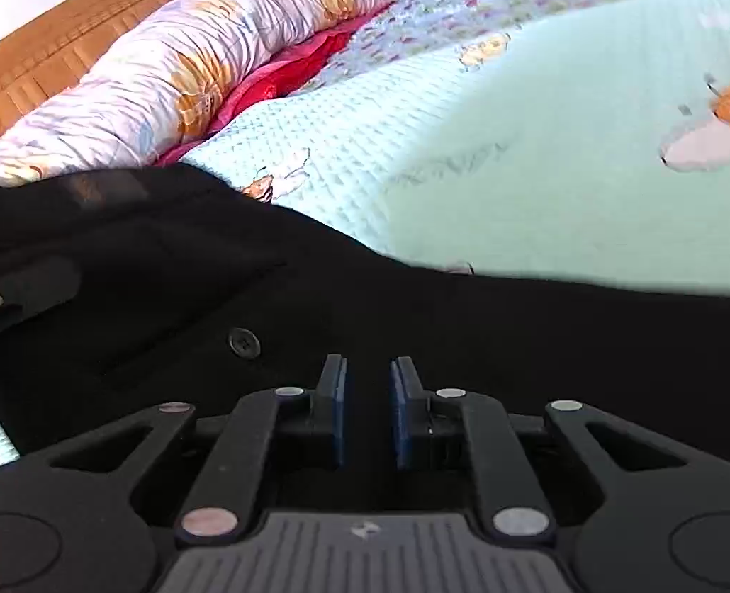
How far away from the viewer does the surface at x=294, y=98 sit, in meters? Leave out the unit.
0.938
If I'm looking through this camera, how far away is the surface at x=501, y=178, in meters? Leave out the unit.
0.395
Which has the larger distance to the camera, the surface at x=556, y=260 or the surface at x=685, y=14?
surface at x=685, y=14
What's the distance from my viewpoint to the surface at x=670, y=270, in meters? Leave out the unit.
0.248
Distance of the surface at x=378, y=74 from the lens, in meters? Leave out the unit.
0.790
